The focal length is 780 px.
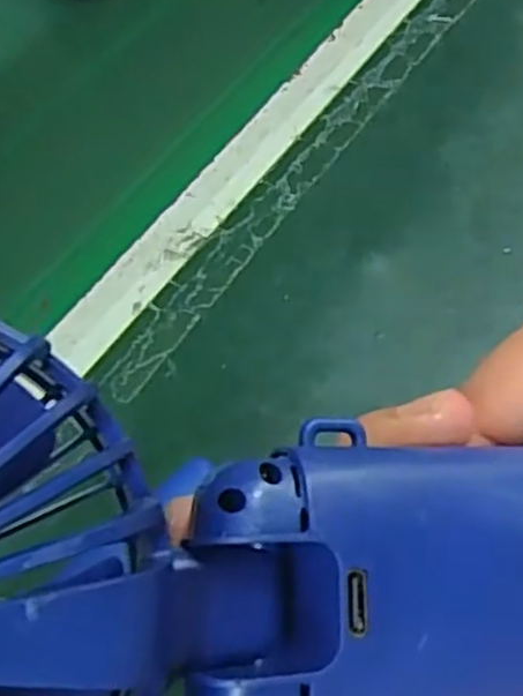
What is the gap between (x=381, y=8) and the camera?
0.41m

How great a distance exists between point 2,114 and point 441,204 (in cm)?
24.0

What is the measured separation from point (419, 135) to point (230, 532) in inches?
11.25

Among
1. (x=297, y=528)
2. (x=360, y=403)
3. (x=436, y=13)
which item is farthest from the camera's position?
(x=436, y=13)

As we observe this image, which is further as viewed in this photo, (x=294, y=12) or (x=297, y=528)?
(x=294, y=12)

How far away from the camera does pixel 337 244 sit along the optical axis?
336mm

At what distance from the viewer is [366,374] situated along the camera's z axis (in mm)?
309

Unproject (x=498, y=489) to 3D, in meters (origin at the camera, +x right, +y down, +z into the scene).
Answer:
(0.039, 0.023, 0.128)

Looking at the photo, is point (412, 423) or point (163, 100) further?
point (163, 100)

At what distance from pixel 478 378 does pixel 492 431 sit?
0.01 metres

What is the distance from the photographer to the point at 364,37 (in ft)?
1.33

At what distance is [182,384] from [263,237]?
7.4cm

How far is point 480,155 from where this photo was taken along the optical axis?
0.35 meters

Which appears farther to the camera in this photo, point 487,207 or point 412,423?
point 487,207

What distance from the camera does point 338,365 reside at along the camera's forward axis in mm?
313

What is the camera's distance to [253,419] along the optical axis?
0.31 m

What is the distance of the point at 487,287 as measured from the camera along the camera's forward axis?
31.7 cm

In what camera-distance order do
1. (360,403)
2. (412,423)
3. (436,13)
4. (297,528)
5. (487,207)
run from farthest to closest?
1. (436,13)
2. (487,207)
3. (360,403)
4. (412,423)
5. (297,528)

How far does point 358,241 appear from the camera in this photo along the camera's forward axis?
0.34m

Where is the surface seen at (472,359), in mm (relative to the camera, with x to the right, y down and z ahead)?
(83, 4, 304)

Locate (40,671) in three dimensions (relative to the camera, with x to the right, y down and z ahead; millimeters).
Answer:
(-24, 35, 96)

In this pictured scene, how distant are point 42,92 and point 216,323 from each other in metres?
0.19

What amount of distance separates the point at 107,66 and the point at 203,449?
9.49 inches
